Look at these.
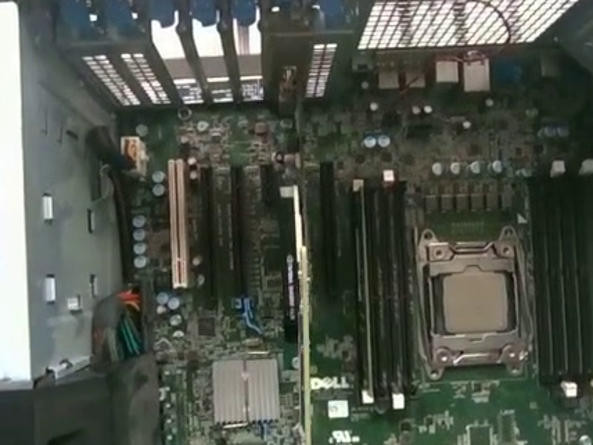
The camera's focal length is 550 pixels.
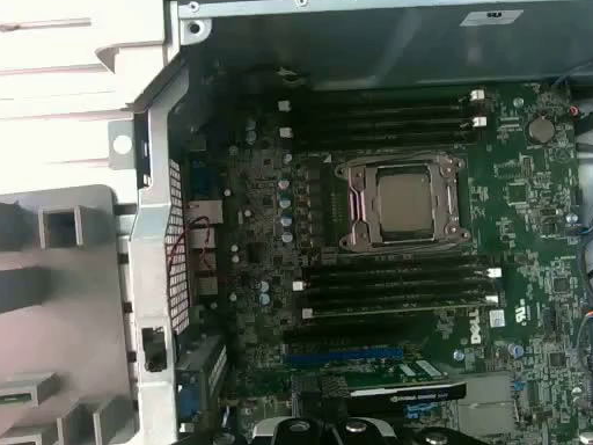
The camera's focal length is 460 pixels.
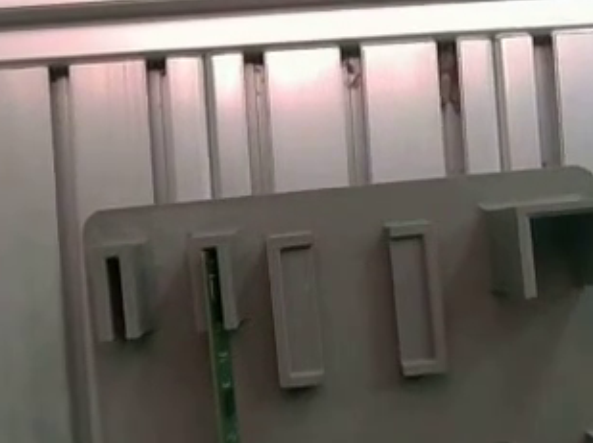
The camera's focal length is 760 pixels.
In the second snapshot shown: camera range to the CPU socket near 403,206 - 35.3 cm.
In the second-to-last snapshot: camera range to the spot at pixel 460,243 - 36.1 cm.
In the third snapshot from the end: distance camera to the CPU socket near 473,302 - 37.3 cm.
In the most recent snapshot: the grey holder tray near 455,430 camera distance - 30.1 cm.
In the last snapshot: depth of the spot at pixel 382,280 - 30.1 cm.
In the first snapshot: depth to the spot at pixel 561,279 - 38.3 cm.
